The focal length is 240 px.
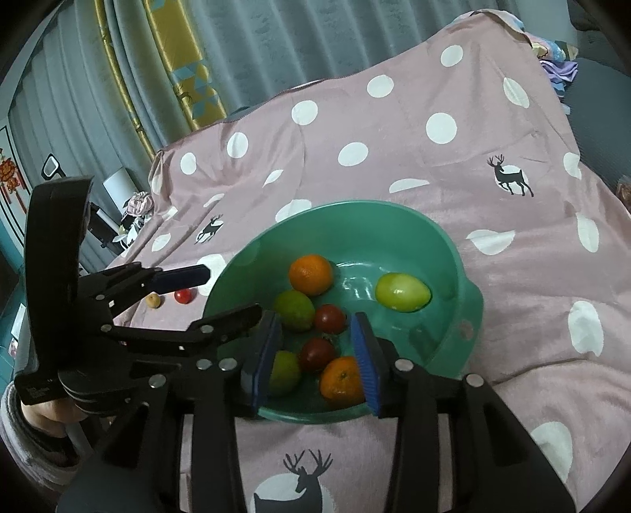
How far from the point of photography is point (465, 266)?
0.223 metres

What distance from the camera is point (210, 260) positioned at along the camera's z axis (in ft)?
1.129

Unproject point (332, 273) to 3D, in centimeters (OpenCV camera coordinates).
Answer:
(1.6, 1.6, 25.2)

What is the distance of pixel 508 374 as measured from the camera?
0.431 ft

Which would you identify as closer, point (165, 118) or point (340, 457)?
point (340, 457)

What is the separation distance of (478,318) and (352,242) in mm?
162

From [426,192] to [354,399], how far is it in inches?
11.64

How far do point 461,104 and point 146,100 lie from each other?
123.4 centimetres

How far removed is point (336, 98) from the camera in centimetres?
49.9

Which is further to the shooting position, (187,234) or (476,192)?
(187,234)

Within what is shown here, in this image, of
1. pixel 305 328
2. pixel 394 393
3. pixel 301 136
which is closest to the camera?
pixel 394 393

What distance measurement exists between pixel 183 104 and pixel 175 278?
1.092 meters

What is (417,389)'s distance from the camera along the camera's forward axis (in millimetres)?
64

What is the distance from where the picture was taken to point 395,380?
0.073 metres

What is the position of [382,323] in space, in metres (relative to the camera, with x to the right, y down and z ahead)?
(0.060, 0.060, 0.212)

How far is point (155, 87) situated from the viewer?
73.5 centimetres

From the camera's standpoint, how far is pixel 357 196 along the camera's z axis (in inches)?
15.34

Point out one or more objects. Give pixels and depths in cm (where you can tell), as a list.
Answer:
- red tomato (184, 295)
- small yellow fruit (153, 300): 33.9 cm
- green bowl (446, 249): 15.6 cm
